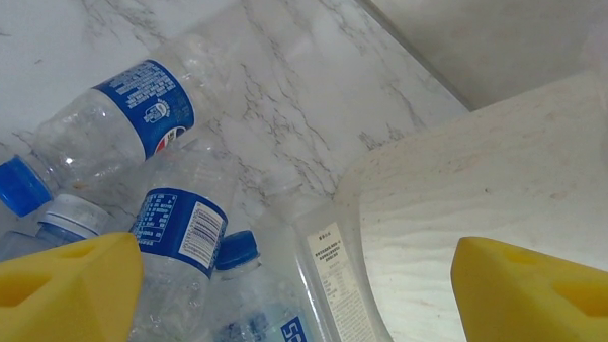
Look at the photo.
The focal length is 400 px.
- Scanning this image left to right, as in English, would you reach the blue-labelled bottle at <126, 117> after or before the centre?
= before
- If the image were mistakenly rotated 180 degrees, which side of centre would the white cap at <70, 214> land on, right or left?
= right
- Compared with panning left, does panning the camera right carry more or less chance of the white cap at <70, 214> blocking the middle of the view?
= less
